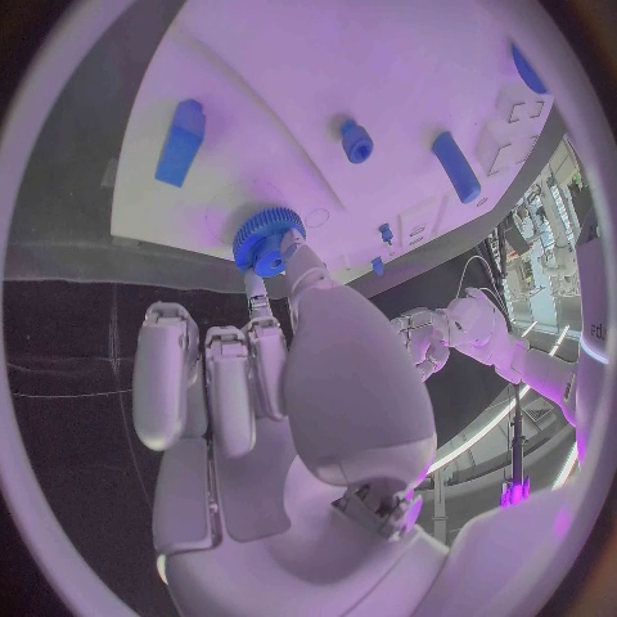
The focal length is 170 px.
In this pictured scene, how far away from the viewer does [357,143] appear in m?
0.06

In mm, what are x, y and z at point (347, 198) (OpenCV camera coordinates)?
(34, -66, 117)

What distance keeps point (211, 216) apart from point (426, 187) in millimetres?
196

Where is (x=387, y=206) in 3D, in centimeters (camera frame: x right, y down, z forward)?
(8.6, -8.2, 15.1)

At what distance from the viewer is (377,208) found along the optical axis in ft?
0.50

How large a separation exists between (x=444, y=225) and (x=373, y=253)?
0.13 meters

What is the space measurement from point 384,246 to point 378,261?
1.49 inches

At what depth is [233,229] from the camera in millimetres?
129

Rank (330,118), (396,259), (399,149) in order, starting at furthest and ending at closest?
(396,259) > (399,149) > (330,118)

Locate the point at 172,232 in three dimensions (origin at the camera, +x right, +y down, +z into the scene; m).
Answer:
(-0.097, -0.045, 0.103)

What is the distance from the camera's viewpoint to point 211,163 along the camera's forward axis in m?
0.07

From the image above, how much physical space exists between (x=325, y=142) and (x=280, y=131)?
0.92 inches

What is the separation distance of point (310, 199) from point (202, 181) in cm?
7.9

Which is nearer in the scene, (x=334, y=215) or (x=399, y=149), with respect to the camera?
(x=399, y=149)

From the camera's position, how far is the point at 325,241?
0.19m

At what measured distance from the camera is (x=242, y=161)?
8.0 centimetres

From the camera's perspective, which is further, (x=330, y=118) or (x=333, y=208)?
(x=333, y=208)

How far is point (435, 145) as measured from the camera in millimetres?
74

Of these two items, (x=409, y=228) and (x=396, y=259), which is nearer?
(x=409, y=228)

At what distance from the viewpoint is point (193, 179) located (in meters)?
0.08

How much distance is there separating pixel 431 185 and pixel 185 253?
24.7cm

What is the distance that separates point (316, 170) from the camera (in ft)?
0.33

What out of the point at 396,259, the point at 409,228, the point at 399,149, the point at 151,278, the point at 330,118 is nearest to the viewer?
the point at 330,118
